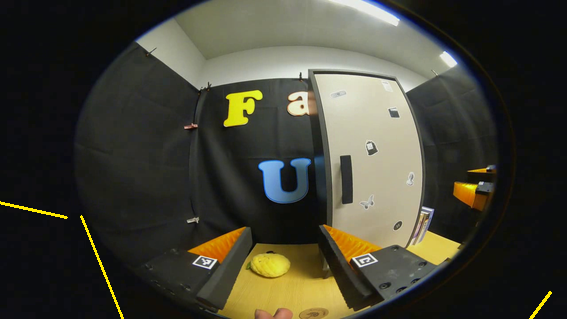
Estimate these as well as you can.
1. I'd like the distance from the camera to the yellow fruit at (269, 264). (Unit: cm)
About 45.5 centimetres.
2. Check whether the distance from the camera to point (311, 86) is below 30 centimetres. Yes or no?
No.
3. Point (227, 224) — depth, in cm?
About 81.1 centimetres.
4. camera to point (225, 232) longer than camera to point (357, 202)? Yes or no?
Yes.
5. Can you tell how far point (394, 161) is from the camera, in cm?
About 31.6 centimetres.
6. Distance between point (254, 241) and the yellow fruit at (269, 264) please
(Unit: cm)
About 40.8 centimetres.
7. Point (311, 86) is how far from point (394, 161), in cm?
About 37.5 centimetres.
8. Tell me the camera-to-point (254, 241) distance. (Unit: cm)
About 81.7 centimetres.
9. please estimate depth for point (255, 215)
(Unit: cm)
About 83.6 centimetres.
